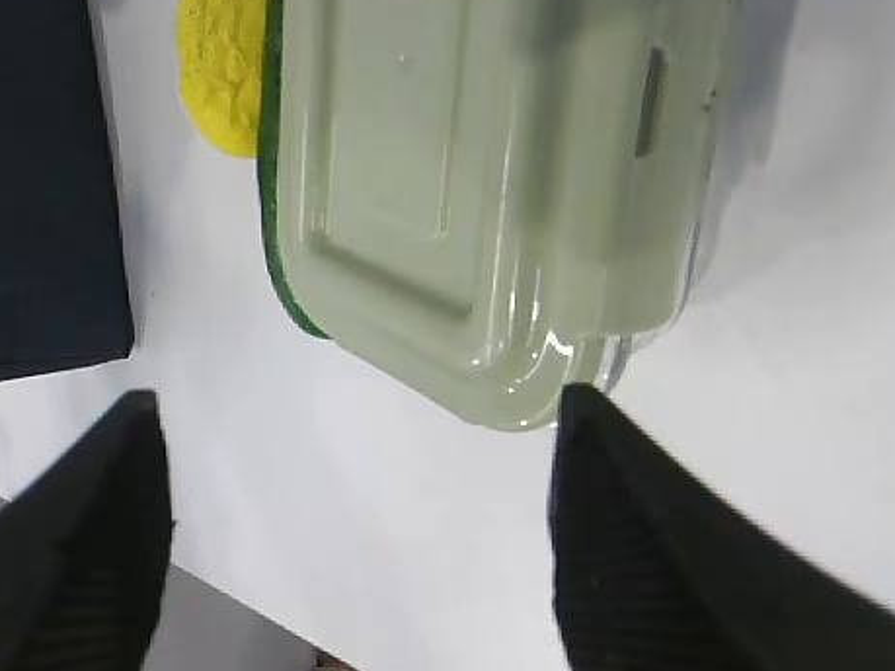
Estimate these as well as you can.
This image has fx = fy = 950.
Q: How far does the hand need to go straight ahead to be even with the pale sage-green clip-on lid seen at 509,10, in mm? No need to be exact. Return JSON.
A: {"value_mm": 70}
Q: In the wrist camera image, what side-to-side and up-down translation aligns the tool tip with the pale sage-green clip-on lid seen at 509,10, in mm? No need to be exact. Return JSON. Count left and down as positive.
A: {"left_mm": -29, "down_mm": -42}
